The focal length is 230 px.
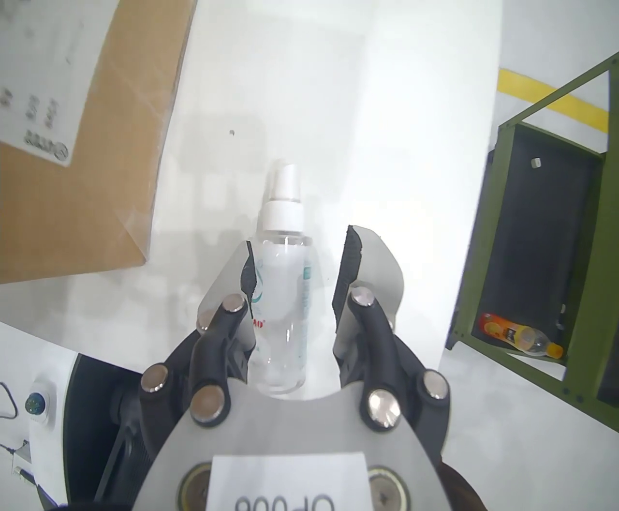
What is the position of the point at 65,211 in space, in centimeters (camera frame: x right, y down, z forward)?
(-11.5, -1.7, 10.7)

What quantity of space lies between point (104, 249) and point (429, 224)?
0.214m

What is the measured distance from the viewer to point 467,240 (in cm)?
16.5

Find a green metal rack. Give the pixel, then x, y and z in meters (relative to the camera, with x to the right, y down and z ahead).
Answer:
(531, 242), at (0.685, -0.011, 0.643)

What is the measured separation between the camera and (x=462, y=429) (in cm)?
77.8

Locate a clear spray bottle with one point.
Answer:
[283, 300]

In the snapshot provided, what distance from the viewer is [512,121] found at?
62.5cm

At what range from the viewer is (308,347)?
17.0cm

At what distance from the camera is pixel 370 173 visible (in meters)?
0.169

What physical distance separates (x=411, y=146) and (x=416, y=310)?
12.0 cm

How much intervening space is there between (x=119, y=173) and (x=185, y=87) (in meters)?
0.091

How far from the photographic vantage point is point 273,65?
0.174 meters

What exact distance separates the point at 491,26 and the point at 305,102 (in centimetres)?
17.0

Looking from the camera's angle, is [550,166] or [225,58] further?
[550,166]

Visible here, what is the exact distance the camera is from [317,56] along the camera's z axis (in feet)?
0.564

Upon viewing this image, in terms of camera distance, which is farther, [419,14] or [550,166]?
[550,166]

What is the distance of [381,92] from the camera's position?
0.555 feet

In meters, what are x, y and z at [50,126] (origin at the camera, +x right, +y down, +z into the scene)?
(-0.110, -0.052, 0.092)

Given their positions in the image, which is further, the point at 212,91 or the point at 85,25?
the point at 212,91

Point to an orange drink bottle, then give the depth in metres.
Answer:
[519, 336], 0.538 metres
